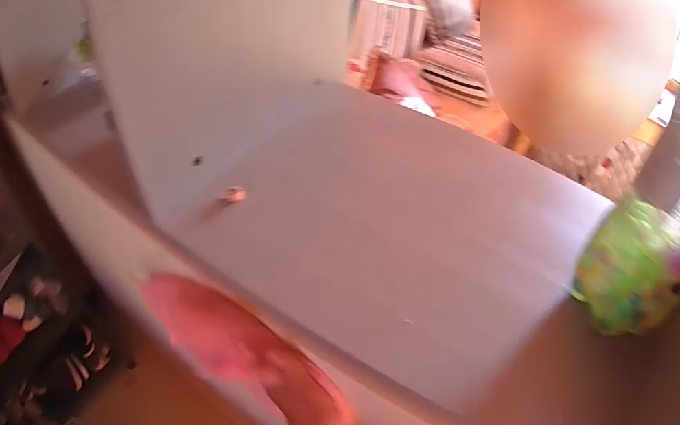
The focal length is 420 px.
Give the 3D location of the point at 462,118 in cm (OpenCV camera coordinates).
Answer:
(54.1, -43.5, 181.5)

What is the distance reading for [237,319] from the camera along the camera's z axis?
0.382 m

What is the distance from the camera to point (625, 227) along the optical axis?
0.270m

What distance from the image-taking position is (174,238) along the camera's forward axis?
0.401 meters

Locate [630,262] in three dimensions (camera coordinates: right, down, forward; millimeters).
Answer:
(221, 33, 266)

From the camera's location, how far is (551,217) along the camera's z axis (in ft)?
1.466

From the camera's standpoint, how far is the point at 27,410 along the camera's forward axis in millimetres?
1033

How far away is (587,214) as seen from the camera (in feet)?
1.493

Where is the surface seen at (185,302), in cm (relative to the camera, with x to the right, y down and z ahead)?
(-15.6, 8.6, 39.5)

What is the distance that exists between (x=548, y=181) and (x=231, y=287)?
0.401 metres

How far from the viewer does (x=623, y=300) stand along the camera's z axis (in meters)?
0.283

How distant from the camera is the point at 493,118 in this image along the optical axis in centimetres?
186.8

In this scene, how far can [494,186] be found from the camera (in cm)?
47.4
